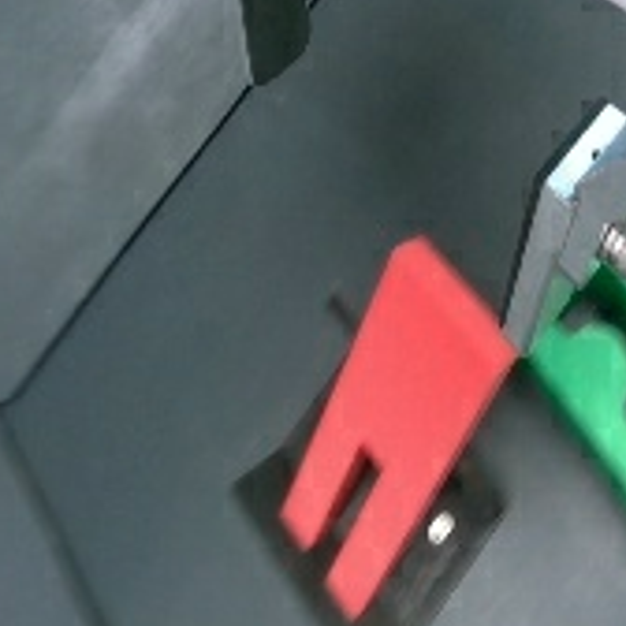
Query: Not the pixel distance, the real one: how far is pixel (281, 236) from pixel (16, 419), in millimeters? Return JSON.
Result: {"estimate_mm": 225}
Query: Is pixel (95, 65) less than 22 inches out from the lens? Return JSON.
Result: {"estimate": true}
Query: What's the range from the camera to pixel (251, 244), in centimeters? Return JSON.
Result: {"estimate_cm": 41.7}
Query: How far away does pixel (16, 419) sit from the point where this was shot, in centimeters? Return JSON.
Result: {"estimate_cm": 45.3}
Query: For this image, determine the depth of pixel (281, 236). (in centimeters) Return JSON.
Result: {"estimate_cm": 41.1}
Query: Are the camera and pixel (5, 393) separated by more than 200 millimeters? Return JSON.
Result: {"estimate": true}
